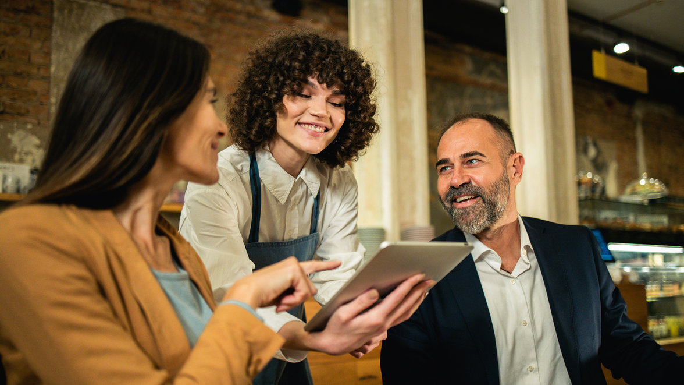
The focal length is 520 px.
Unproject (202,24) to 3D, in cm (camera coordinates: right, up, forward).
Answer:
(-133, 160, 496)

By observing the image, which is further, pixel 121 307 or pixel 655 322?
pixel 655 322

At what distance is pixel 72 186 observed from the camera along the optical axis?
795 millimetres

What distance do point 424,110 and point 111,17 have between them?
2.86m

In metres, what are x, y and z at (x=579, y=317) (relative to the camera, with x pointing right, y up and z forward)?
(0.79, -0.41, 1.72)

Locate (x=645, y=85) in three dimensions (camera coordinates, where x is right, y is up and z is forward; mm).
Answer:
(3012, 1061, 5137)

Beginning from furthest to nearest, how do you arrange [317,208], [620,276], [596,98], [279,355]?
[596,98]
[620,276]
[317,208]
[279,355]

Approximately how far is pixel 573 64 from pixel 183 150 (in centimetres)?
751

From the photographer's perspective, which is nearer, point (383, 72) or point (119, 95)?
point (119, 95)

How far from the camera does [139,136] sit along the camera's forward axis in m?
0.83

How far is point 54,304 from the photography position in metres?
0.69

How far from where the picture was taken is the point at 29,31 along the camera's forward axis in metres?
4.23

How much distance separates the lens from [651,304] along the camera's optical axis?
474 centimetres

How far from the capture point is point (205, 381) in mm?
750

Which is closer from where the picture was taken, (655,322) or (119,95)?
(119,95)

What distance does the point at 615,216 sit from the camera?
16.7 feet

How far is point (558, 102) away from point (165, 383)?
4.58 m

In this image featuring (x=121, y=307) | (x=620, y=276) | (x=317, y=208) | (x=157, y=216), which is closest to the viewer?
(x=121, y=307)

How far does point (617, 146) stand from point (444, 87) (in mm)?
3703

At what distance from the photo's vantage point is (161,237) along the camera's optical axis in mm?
1045

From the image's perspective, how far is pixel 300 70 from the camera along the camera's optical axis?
1680 millimetres

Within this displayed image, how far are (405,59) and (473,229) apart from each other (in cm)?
252

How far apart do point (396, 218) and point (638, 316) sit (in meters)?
1.69
